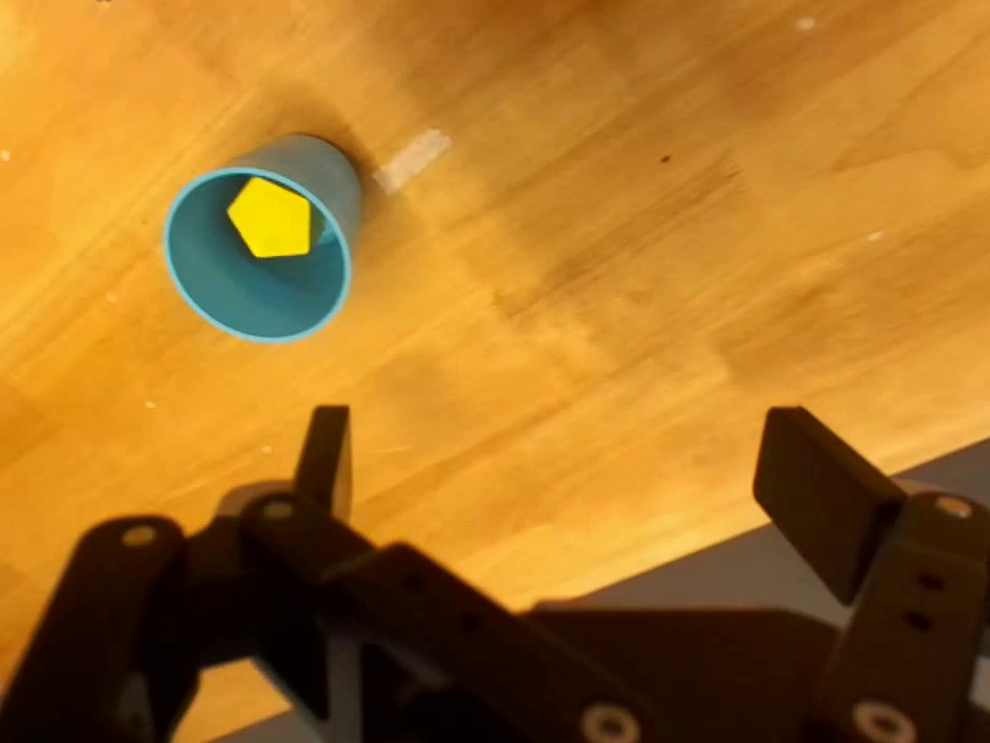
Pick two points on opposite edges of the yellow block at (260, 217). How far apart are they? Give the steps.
True span ~ 3.8 cm
Edges: (229, 217), (310, 217)
Span in pixels = 310 - 229 = 81 px
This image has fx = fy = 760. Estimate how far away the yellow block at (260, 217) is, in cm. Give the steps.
Depth = focal length * true span / span in pixels = 760 * 3.8 / 81 = 35.7 cm
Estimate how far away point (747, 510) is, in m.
0.463
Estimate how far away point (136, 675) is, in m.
0.082
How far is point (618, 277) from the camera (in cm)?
38.6
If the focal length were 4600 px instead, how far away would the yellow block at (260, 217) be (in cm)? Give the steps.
Depth = focal length * true span / span in pixels = 4600 * 3.8 / 81 = 215.8 cm
